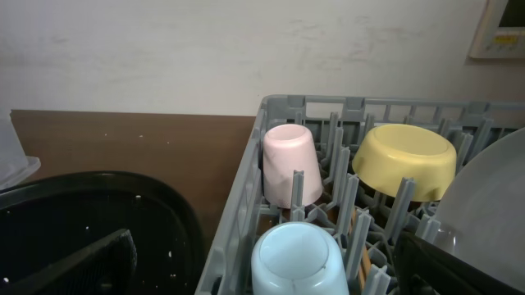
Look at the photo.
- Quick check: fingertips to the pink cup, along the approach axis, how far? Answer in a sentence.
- That'd be 198mm.
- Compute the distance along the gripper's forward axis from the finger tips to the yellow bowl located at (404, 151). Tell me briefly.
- Roughly 194mm ahead of the tips.
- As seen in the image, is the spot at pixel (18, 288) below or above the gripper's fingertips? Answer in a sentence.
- The spot at pixel (18, 288) appears below the gripper's fingertips in the image.
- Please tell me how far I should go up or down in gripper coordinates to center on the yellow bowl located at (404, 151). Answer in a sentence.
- Move the gripper 55mm down.
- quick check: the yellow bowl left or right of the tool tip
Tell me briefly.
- right
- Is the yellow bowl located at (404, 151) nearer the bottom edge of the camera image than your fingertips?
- No.
